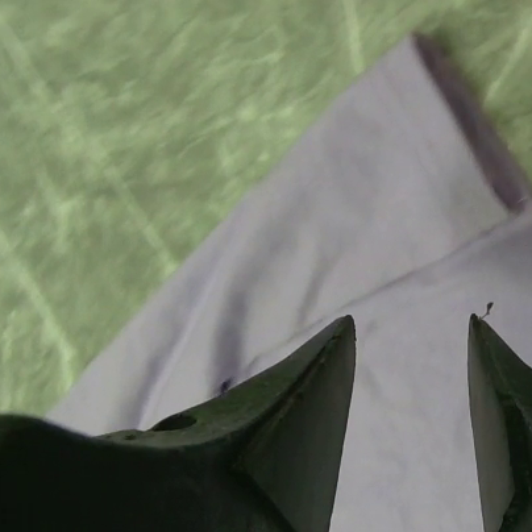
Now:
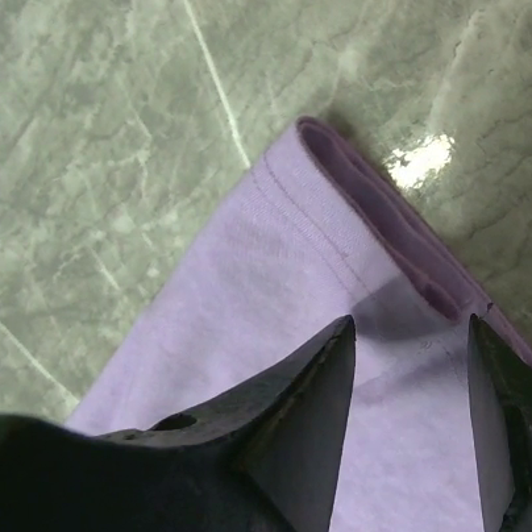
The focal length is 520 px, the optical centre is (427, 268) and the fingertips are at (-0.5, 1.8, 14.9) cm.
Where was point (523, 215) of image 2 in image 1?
out of view
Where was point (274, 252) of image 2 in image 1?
[371, 142]
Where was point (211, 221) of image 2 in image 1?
[319, 118]
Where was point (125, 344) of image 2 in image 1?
[224, 222]
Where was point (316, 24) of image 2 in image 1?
out of view
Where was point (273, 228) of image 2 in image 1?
[373, 123]
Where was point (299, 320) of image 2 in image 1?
[382, 202]
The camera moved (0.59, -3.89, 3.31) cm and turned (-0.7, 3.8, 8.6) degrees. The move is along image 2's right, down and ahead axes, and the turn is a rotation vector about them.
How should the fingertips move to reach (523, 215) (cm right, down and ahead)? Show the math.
Match in image 1: out of view, so can't triangulate
Depth ≈ 14.1 cm
Right of the camera = (x - centre x) × depth / focal length = (523 - 427) × 14.1 / 520 = 2.6 cm
Down from the camera = (y - centre y) × depth / focal length = (215 - 268) × 14.1 / 520 = -1.4 cm
Offset = (right, down, depth) - fingertips = (2.6, -1.4, 14.1) - (-0.5, 1.8, 14.9) = (3.1, -3.2, -0.8) cm
Between the fingers? no
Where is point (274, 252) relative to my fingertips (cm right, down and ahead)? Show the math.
Match in image 1: (371, 142)
Lens distortion: small
With the camera's turn undone = (371, 142) rotated by (0.7, -3.8, -8.6) degrees = (317, 146)
Disparity in y = 146 - 252 = -106 px
Pixels from centre = 146 - 268 = -122 px
Depth = (focal length × move down - pixels from centre × move ahead) / disparity = (520 × (-3.89) - (-122) × 3.31) / (-106) = (-2022.8 - (-403.82)) / (-106) = -1618.98 / (-106) = 15.3 cm
Right of the camera = (x - centre x) × depth / focal length = (274 - 427) × 15.3 / 520 = -4.5 cm
Down from the camera = (y - centre y) × depth / focal length = (252 - 268) × 15.3 / 520 = -0.5 cm
Offset = (right, down, depth) - fingertips = (-4.5, -0.5, 15.3) - (-0.5, 1.8, 14.9) = (-4.0, -2.3, 0.4) cm
Between the fingers? no
